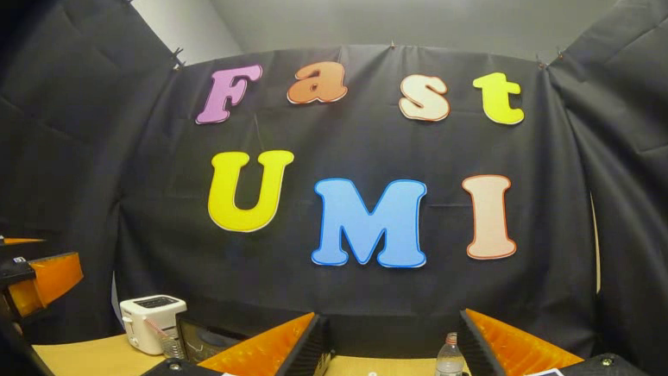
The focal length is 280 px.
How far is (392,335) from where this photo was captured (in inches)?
28.13

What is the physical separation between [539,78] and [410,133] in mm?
743

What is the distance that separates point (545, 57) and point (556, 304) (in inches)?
52.09

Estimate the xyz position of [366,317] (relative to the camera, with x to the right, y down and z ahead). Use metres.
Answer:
(0.083, 0.443, 0.744)

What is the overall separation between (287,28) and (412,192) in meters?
2.332

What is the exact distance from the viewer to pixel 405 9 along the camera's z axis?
188.9 cm

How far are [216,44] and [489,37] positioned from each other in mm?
2598

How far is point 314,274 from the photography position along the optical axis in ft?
2.659

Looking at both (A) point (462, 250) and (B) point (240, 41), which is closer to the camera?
(A) point (462, 250)

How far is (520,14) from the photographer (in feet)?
5.068

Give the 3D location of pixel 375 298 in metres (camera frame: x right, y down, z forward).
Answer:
(0.114, 0.374, 0.755)

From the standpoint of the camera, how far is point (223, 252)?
0.881m

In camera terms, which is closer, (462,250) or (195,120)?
(462,250)

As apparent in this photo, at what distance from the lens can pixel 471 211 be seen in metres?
0.777

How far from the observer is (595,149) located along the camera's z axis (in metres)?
0.658

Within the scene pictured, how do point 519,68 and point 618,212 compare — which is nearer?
point 618,212

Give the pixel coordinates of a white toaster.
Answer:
[152, 322]

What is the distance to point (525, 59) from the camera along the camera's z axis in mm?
953
